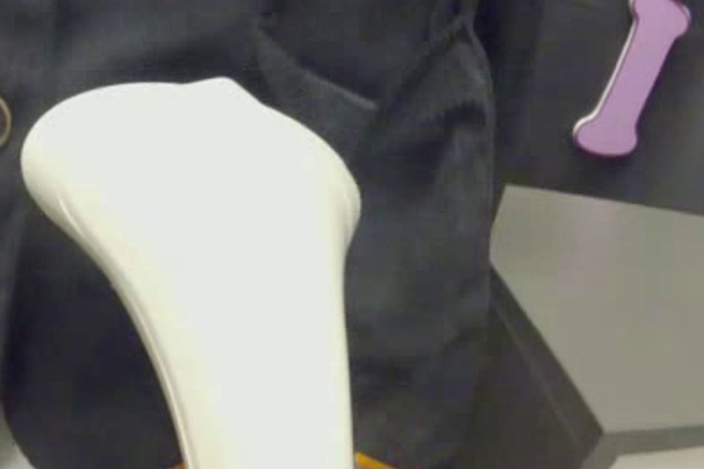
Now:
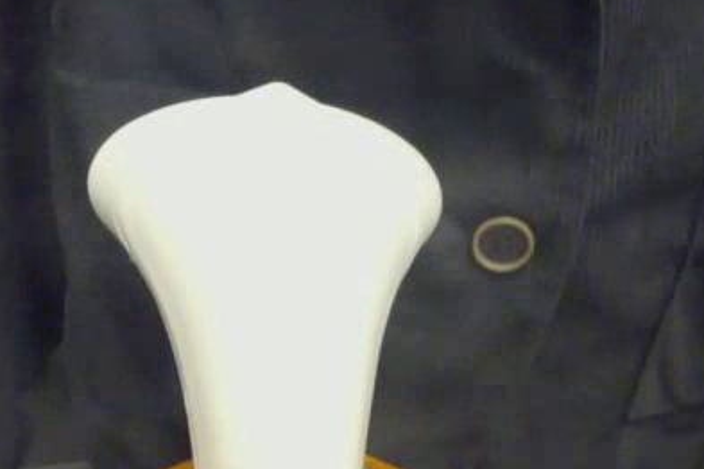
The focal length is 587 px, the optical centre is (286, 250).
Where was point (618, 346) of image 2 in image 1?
hidden
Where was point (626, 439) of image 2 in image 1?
hidden
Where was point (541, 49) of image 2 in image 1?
out of view
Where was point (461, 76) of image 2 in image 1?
out of view
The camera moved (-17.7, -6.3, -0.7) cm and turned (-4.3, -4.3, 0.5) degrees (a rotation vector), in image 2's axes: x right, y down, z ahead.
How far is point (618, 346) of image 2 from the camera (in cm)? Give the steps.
Same point in image 1: hidden, so can't triangulate
Estimated depth ~ 22.5 cm
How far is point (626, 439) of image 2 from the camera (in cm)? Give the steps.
Same point in image 1: hidden, so can't triangulate
Estimated depth ~ 24.6 cm
